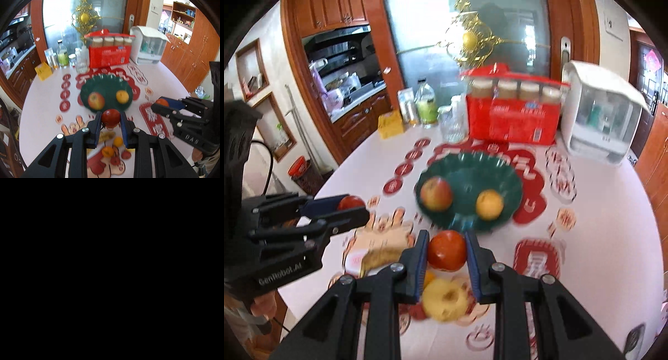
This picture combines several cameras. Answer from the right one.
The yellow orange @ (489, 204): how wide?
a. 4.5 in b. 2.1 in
b
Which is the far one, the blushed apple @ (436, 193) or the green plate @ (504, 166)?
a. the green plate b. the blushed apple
a
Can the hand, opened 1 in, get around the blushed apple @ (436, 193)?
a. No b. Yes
a
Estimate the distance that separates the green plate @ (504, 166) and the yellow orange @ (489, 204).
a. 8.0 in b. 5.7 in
b
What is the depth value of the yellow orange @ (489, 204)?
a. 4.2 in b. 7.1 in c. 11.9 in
c
